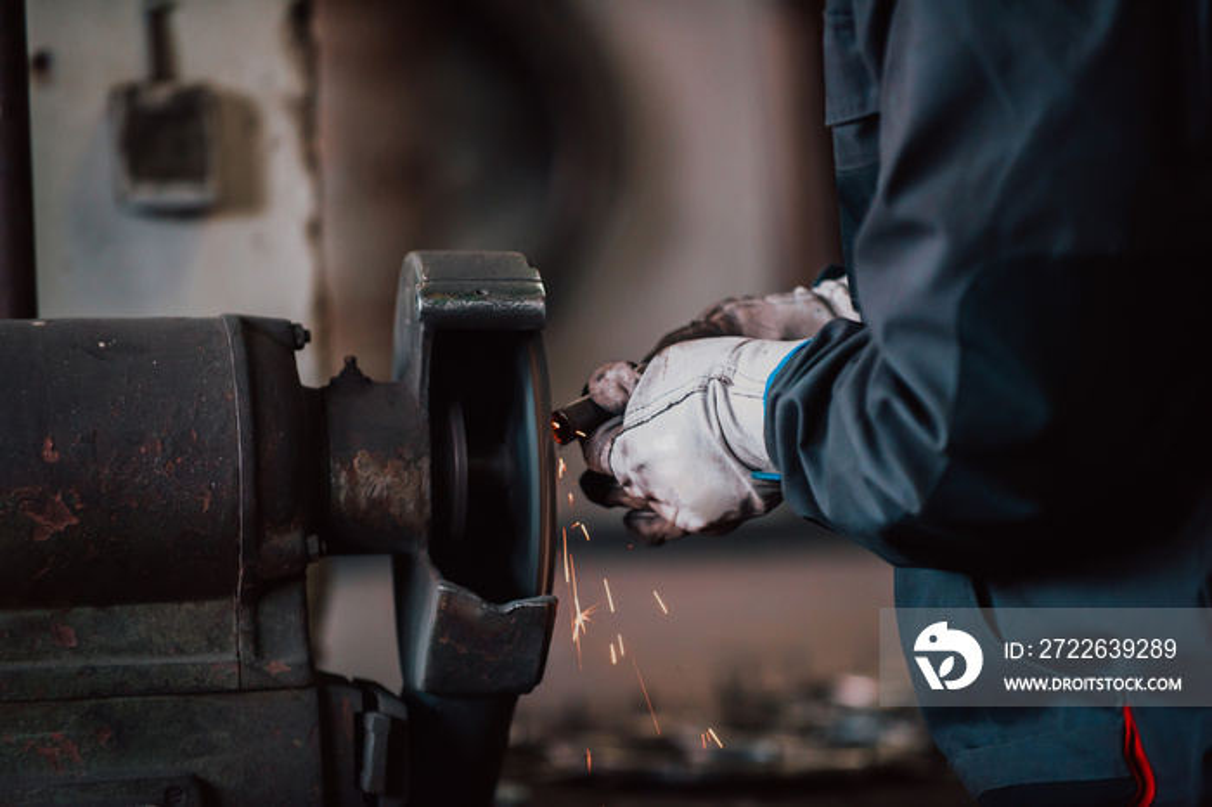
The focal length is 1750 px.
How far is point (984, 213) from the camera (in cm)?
81.5
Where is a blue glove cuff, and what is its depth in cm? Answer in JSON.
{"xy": [766, 395], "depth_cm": 99.4}
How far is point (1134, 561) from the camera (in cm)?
91.9
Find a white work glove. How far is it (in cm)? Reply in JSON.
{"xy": [688, 439], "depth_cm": 107.7}
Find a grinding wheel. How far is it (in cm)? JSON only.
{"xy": [492, 463], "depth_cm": 106.6}
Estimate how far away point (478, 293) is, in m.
1.008
